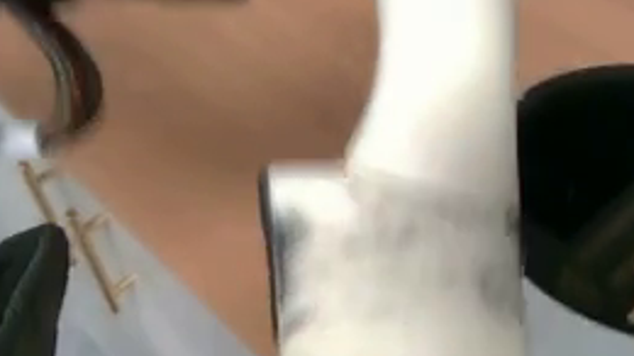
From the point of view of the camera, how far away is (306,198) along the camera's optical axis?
17.8 cm

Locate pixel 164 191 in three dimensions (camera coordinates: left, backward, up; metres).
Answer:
(0.107, -0.560, -0.010)

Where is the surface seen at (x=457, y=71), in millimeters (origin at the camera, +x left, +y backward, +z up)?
(-33, -190, 24)

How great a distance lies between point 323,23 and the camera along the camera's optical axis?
69.5 cm

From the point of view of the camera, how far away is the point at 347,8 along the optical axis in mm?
711

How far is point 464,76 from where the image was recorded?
190 mm

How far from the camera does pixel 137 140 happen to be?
60.3cm

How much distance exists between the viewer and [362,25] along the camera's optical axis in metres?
0.687

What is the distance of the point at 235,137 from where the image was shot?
0.598m

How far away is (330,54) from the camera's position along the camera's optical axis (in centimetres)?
66.3

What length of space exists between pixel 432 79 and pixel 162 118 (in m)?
0.455

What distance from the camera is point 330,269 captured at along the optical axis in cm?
16.9

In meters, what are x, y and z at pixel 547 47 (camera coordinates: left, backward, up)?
(-0.185, -0.654, 0.103)
